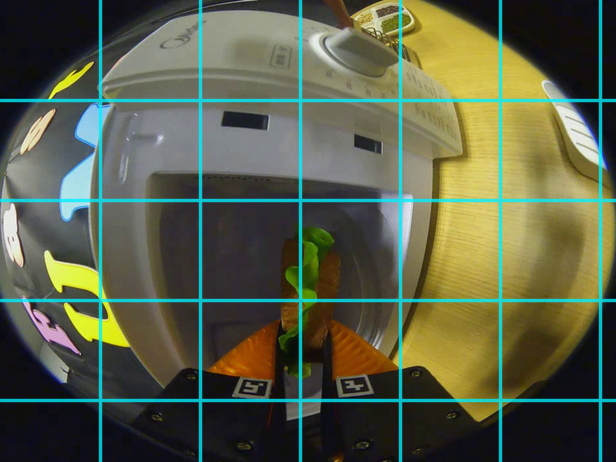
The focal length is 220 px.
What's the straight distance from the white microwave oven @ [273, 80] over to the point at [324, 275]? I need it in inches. 4.2
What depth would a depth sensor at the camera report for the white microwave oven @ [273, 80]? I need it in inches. 2.4
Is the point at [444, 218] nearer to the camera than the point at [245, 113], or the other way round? point at [245, 113]
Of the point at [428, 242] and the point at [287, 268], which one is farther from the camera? point at [428, 242]
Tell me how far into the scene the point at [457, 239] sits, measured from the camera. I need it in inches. 6.0
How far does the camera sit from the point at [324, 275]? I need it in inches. 4.3
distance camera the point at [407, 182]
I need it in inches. 5.3
